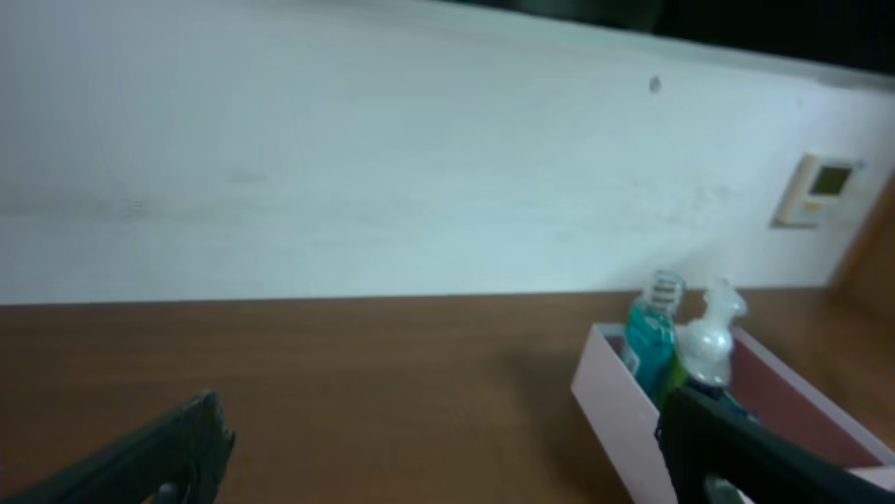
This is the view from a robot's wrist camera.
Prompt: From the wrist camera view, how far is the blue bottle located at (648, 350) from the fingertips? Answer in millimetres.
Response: 400

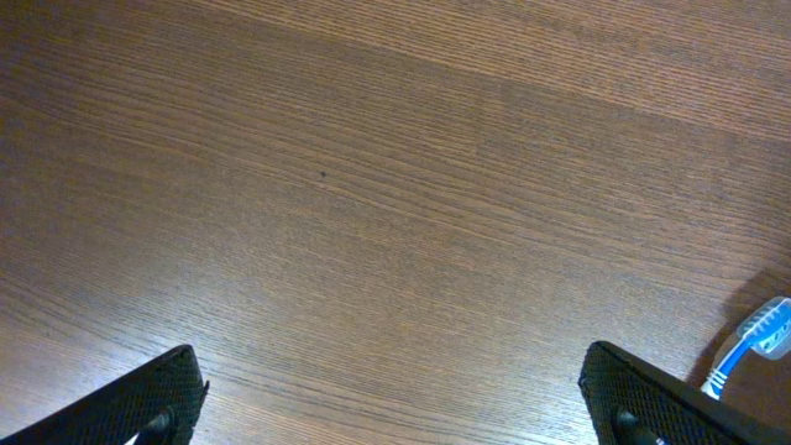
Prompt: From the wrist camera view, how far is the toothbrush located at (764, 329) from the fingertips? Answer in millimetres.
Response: 281

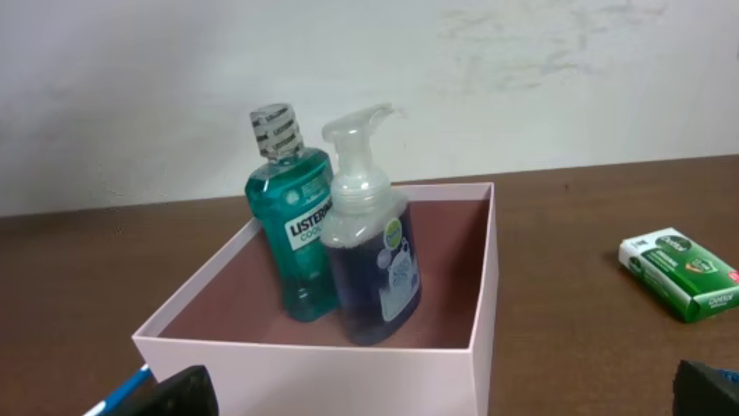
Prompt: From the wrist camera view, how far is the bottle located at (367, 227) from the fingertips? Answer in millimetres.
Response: 233

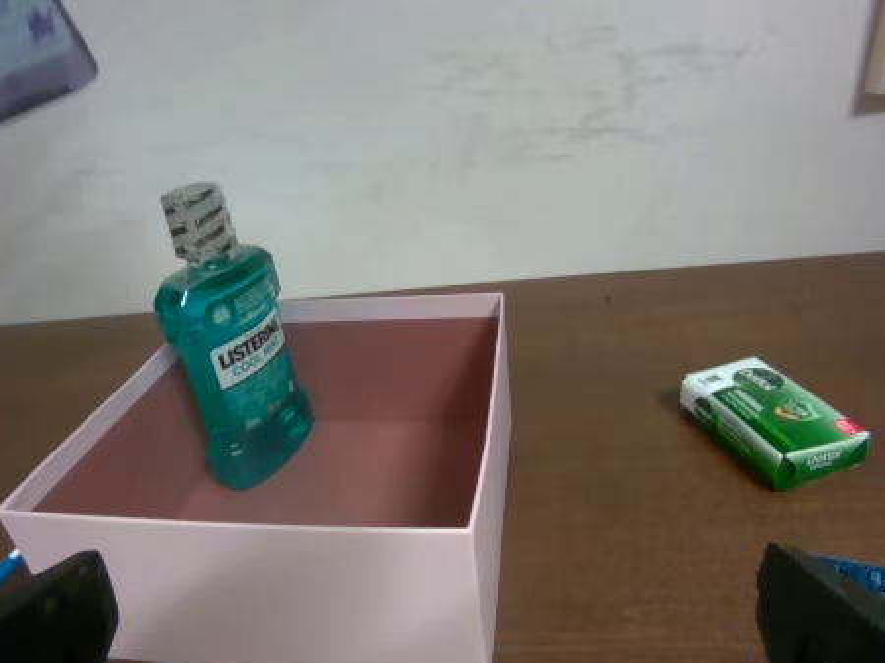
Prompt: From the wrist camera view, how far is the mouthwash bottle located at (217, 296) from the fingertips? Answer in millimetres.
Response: 272

